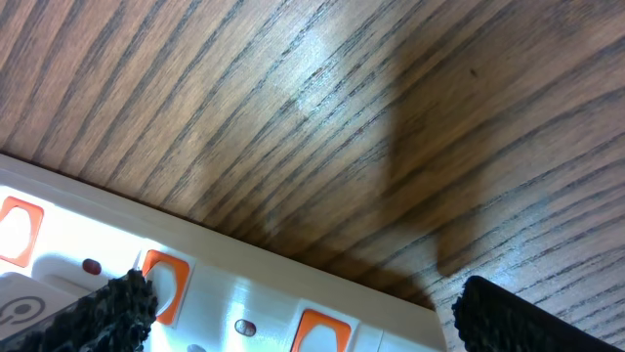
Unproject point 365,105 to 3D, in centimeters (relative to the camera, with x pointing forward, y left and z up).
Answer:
(9.3, -1.6, 2.0)

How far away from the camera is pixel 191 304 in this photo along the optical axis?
0.098 m

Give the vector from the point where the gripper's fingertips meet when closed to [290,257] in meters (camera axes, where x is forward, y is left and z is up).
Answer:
(0.021, 0.007, 0.005)

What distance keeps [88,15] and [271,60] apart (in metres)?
0.062

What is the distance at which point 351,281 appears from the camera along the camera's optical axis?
0.372 feet

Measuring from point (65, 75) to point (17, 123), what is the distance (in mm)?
33

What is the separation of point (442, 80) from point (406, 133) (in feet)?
0.057

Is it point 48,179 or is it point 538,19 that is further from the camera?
point 48,179

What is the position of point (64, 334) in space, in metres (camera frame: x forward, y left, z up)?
(0.062, 0.048, -0.031)

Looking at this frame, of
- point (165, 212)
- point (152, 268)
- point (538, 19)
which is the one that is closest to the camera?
point (538, 19)

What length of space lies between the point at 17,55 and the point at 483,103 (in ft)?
0.507

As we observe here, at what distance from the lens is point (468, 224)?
99mm

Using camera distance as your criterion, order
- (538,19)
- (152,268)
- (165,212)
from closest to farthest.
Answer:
(538,19), (152,268), (165,212)

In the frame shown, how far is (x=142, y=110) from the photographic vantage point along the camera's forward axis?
4.25 inches

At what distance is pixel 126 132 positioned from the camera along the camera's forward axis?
11.2 centimetres

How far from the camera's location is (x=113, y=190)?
0.397 feet

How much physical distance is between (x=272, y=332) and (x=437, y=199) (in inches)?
2.56

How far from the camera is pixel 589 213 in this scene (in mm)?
91

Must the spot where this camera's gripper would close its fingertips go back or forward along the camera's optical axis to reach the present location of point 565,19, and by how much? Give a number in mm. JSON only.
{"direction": "back", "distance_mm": 17}

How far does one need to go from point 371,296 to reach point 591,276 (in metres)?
0.068

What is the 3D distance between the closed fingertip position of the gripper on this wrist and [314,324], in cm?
1.0

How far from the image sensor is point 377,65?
8.9cm

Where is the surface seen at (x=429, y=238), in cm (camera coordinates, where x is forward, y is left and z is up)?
(10.3, -3.9, -2.1)

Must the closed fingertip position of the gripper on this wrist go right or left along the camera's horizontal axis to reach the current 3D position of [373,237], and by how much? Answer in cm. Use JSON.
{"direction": "right", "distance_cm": 2.2}

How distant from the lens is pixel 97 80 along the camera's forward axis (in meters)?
0.108

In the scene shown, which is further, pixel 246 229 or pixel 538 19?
pixel 246 229
